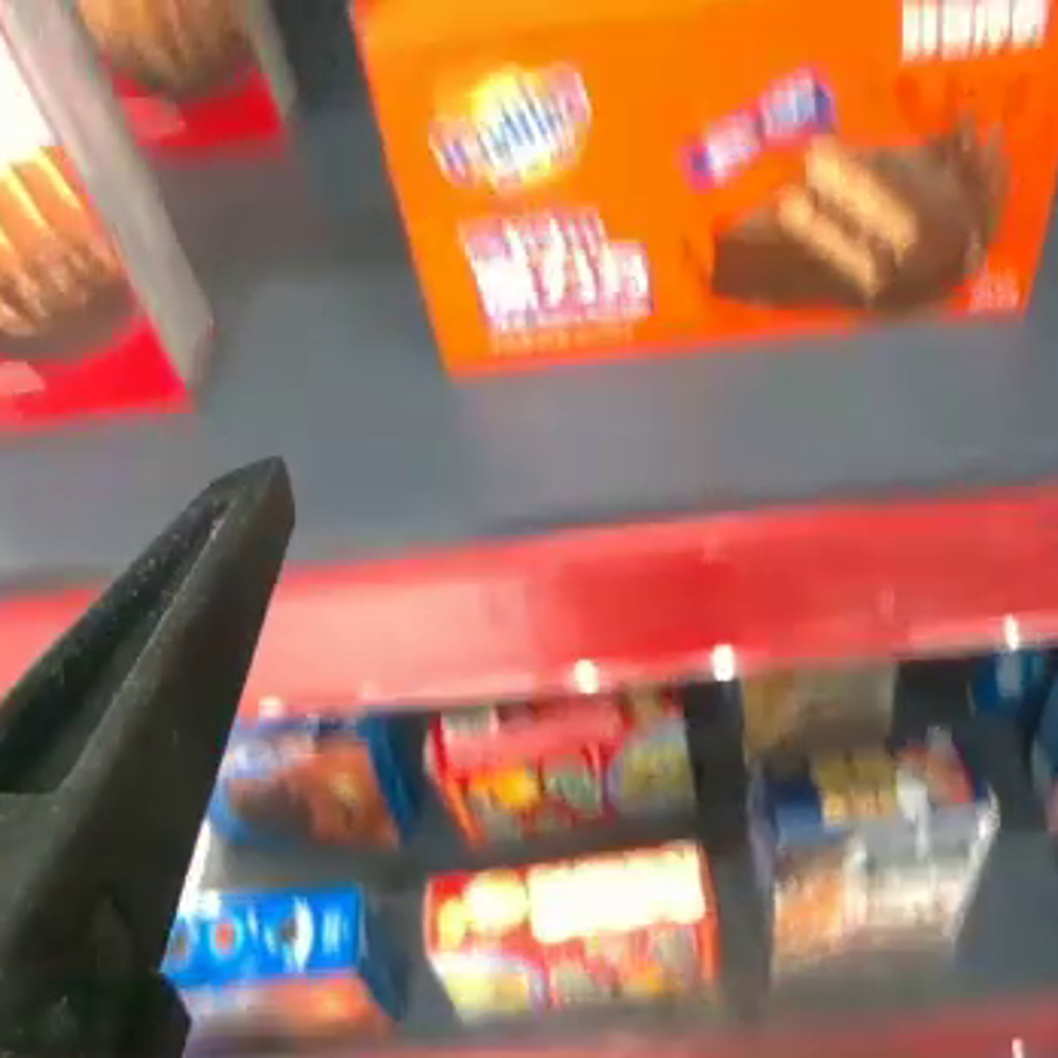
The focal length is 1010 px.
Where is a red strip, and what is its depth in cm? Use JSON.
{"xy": [798, 582], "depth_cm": 24.9}
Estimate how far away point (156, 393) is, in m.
0.29
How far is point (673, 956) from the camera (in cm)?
50.8
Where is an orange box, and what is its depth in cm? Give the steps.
Position in the image: (697, 168)
Opposite edges: (396, 186), (1053, 186)
Size in pixels = 1053 − 396 = 657 px
Real size ≈ 16.8 cm
Depth = focal length × real size ÷ size in pixels = 1010 × 16.8 ÷ 657 = 25.8 cm
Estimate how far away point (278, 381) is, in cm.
30.2
